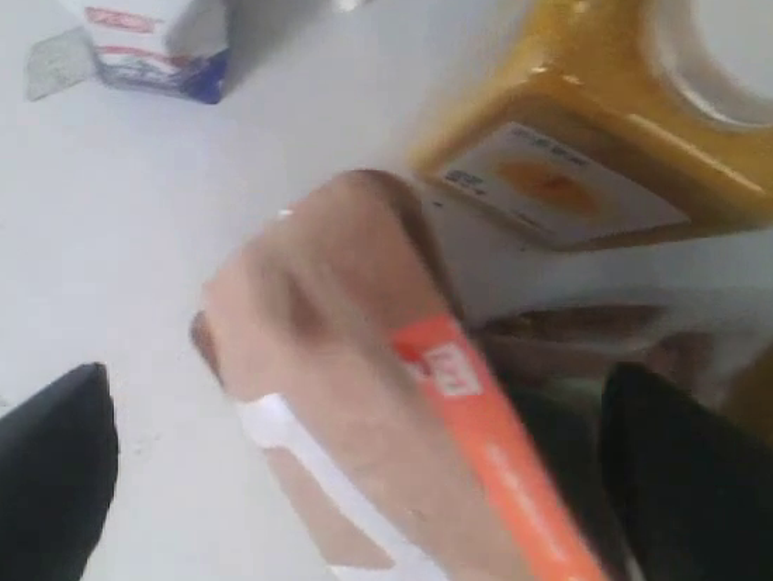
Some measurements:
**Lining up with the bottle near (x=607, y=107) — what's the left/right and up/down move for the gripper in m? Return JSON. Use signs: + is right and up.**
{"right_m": 0.061, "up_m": 0.040}

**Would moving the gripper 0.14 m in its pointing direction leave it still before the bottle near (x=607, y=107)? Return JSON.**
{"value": false}

